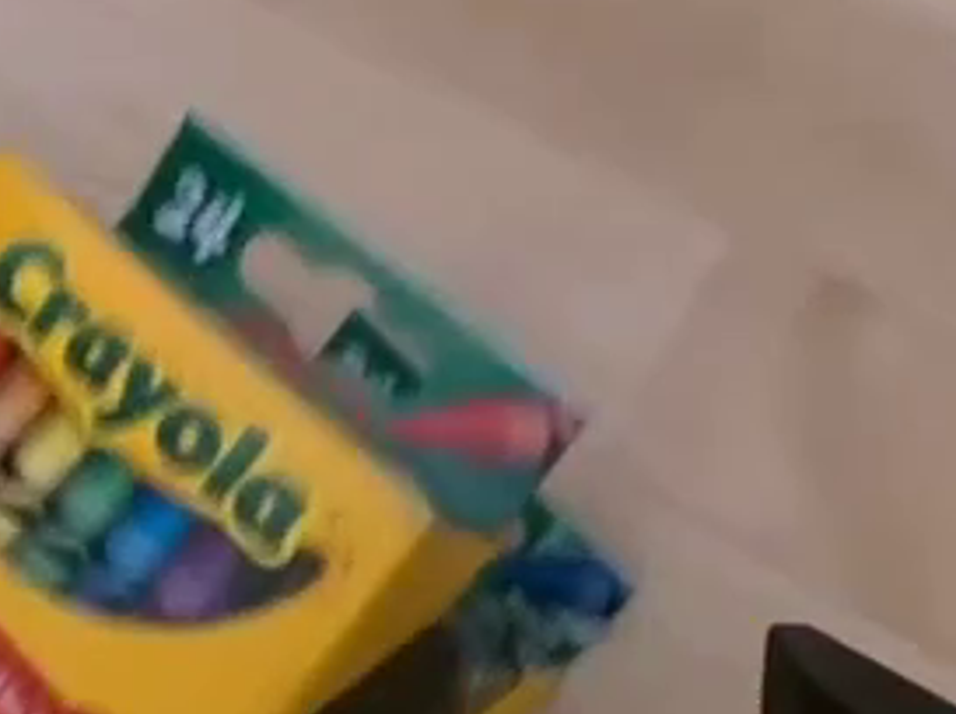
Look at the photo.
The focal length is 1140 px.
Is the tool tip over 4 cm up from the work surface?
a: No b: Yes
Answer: b
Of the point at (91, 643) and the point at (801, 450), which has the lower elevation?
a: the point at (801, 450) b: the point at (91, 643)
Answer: a
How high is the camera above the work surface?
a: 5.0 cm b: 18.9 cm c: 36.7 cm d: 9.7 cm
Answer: b
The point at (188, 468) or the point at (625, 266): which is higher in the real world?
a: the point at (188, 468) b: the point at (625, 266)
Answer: a
